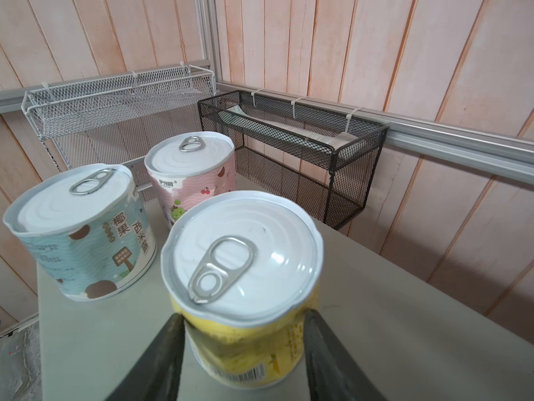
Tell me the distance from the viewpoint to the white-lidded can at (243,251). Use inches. 3.8 in
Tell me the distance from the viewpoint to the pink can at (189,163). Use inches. 6.9 in
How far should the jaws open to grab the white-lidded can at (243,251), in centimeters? 5.8 cm
